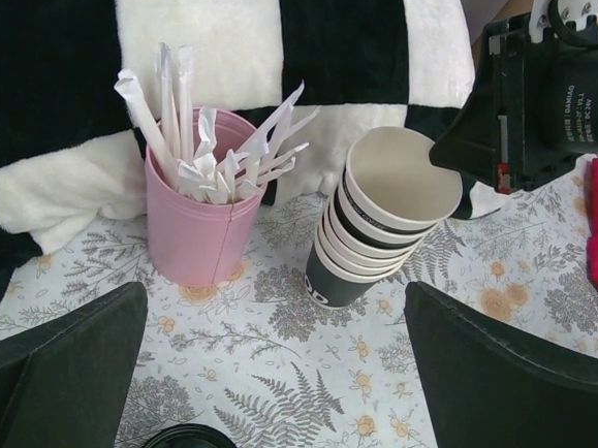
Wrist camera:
What depth would a depth sensor at the camera report for the surface at column 396, row 299 (meters)? Roughly is fine. Format: JSON -> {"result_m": 0.52}
Distance of the surface at column 518, row 71 relative to the surface at column 422, row 68 (meters)? Roughly is fine. Format: JSON -> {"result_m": 0.28}
For this image, determine the depth of the surface at column 215, row 58. In meters, please. Roughly is fine. Format: JSON -> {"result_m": 0.40}
From this vantage point, how far off is the surface at column 518, row 71 (meters)? Roughly is fine. Format: JSON -> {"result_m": 0.24}
